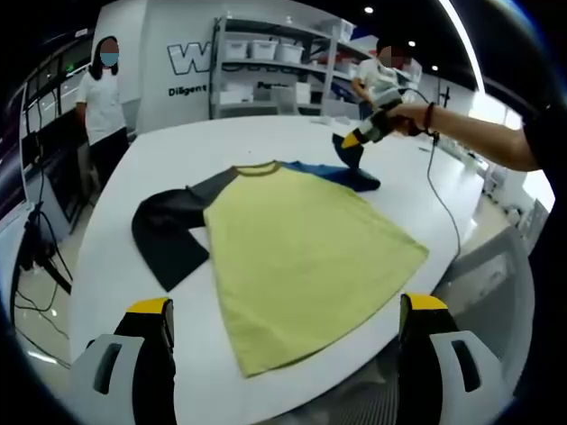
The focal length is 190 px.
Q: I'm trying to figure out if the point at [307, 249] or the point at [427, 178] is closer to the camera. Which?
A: point at [307, 249]
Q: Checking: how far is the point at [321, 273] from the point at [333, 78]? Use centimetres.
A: 364.0
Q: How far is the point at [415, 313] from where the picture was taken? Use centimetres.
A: 6.9
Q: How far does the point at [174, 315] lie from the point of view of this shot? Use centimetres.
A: 18.4
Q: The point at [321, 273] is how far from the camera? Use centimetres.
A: 25.9
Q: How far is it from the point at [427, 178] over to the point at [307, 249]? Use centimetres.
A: 67.2
